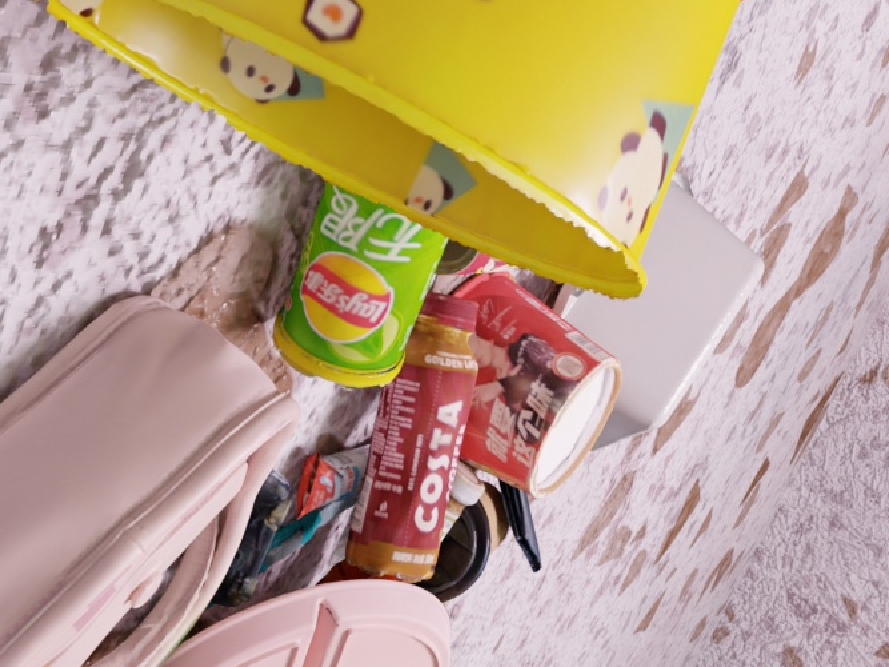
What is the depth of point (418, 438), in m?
0.737
